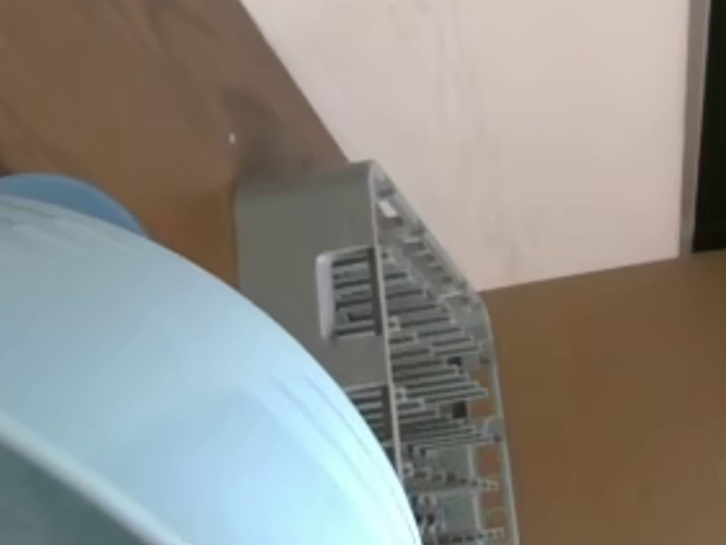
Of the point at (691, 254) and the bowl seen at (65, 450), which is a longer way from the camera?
Looks like the point at (691, 254).

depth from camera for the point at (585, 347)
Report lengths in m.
1.163 m from the camera.

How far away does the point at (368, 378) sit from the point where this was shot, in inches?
Maybe 21.5 in.

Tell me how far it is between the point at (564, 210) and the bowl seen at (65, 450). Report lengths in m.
I'd say 1.012 m.

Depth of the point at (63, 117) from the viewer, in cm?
Maybe 43.8 cm.

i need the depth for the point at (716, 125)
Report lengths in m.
The depth is 0.895 m.

